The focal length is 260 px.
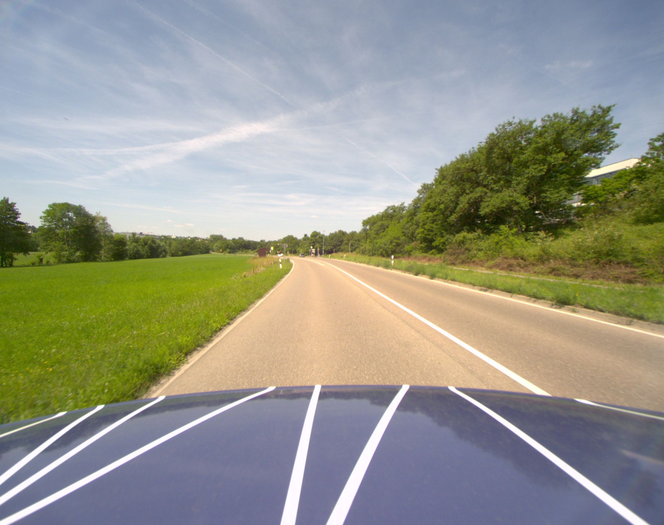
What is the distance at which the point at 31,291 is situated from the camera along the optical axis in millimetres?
13067

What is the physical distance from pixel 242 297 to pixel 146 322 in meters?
3.61

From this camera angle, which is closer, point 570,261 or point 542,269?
point 570,261

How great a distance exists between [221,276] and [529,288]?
20.5 meters

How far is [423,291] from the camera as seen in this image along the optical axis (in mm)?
10790

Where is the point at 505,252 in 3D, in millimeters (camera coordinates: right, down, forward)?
(11166, -690, 17538)

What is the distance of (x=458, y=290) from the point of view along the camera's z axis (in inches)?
435

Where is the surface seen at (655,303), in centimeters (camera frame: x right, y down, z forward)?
(741, 92, 642)

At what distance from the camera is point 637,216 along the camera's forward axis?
53.0 feet

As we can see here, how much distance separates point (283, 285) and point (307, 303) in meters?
5.43

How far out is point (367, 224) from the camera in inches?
2785

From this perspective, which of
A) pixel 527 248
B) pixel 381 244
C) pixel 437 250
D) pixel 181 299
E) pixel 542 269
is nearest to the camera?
pixel 181 299

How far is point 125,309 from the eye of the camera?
8.34 metres

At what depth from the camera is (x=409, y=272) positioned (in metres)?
17.9

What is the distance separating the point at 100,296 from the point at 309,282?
10147 mm

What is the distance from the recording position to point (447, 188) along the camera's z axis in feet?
77.7

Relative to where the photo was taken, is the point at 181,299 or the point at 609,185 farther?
the point at 609,185

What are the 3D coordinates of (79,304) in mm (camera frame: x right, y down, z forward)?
(-9828, 1638, 9632)

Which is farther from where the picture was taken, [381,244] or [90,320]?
[381,244]

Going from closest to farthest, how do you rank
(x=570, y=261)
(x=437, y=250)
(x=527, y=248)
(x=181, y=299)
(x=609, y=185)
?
(x=181, y=299) < (x=570, y=261) < (x=527, y=248) < (x=437, y=250) < (x=609, y=185)

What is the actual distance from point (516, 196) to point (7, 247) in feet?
331

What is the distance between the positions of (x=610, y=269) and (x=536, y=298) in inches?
247

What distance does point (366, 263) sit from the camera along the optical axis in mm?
32108
